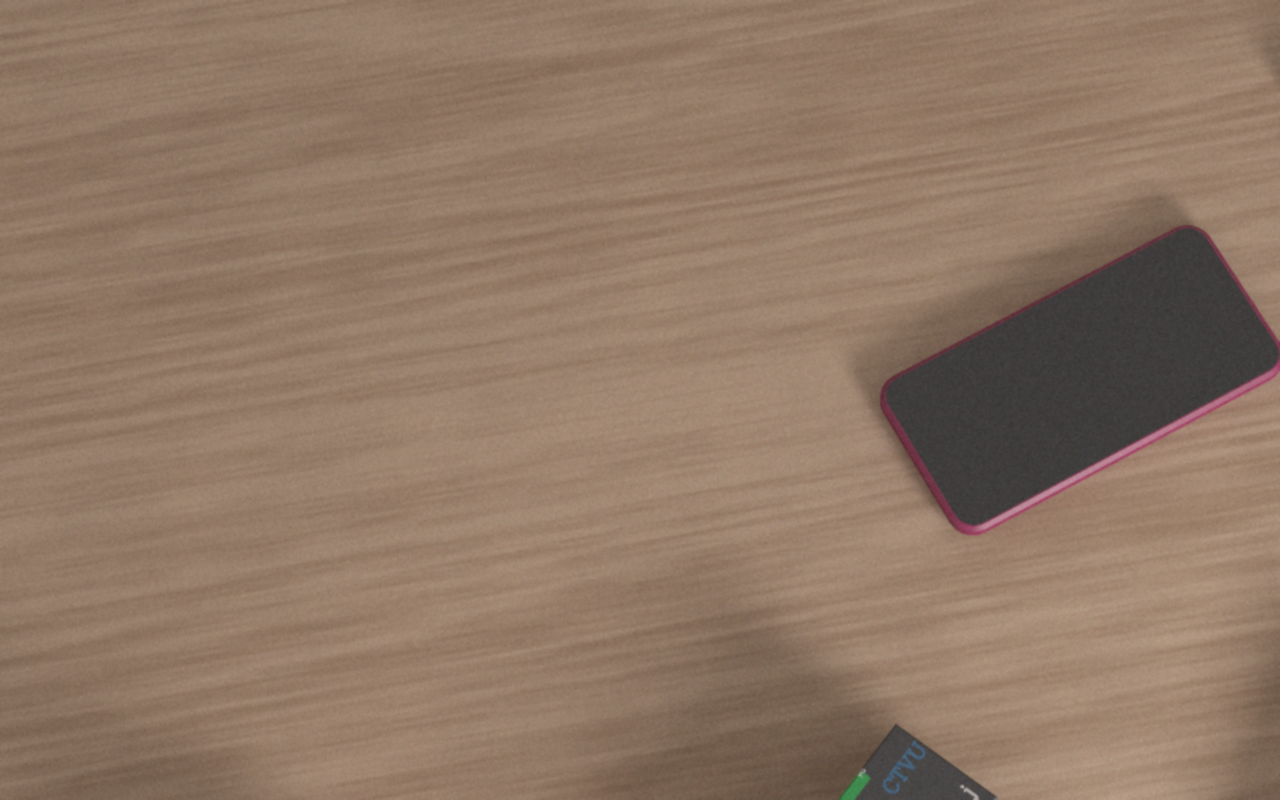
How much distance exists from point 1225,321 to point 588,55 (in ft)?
0.885

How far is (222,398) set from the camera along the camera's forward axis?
1.210 meters

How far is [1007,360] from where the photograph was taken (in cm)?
119.2

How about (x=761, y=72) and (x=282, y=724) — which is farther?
(x=761, y=72)

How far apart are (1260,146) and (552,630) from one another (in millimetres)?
332

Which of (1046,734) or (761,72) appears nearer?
(1046,734)

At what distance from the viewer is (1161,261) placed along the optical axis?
47.35 inches

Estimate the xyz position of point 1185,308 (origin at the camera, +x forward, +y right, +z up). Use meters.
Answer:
(1.196, 0.206, 0.034)

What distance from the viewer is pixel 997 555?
3.852 feet

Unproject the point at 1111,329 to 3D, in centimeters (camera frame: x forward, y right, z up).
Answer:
(119.4, 17.8, 2.7)

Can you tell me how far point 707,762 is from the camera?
1.152 metres

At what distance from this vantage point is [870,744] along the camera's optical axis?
115.2 centimetres

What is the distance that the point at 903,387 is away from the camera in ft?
3.904

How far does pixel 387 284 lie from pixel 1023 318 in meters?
0.244

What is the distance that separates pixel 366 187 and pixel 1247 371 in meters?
0.345

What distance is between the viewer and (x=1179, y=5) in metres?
1.248
